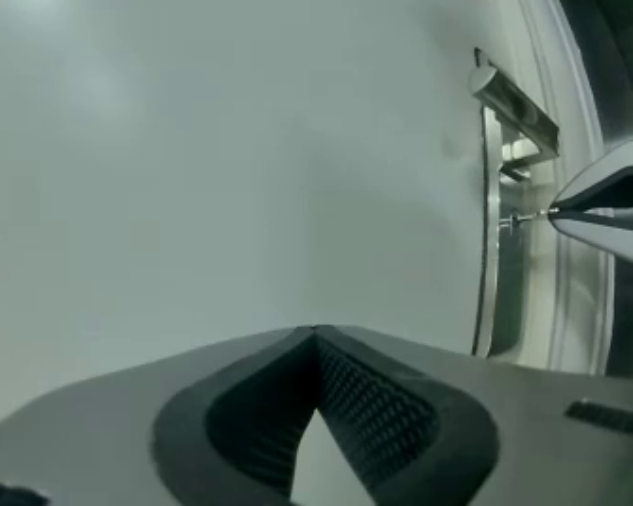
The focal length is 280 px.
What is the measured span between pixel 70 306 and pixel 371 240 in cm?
17.5

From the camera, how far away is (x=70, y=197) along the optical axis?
0.374 ft

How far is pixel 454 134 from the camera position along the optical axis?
22.4cm

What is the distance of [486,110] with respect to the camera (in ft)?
0.792

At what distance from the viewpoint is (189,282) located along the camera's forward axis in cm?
14.2

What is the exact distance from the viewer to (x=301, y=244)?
166 mm

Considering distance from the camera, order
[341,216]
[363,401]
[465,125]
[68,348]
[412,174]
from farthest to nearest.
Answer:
1. [465,125]
2. [412,174]
3. [341,216]
4. [68,348]
5. [363,401]

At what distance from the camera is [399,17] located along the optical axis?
200 mm

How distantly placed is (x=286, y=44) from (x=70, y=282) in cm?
19.1

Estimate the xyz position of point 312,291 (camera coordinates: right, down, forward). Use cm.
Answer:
(-0.2, 2.3, 17.0)

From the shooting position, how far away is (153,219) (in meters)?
0.132

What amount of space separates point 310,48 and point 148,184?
0.141m

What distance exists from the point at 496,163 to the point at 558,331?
0.188m

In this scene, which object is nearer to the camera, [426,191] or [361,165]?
[361,165]

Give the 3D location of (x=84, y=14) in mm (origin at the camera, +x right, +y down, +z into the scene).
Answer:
(-142, -134, 101)

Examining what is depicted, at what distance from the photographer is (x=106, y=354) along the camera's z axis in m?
0.125

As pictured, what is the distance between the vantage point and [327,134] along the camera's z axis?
0.172 metres

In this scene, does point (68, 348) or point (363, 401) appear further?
point (68, 348)

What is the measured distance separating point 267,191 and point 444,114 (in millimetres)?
179

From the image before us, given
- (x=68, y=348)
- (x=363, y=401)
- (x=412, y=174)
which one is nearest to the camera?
(x=363, y=401)

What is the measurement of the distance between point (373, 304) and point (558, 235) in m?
0.233

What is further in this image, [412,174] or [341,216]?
[412,174]

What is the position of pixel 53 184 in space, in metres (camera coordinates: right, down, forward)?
(-0.132, -0.028, 0.109)
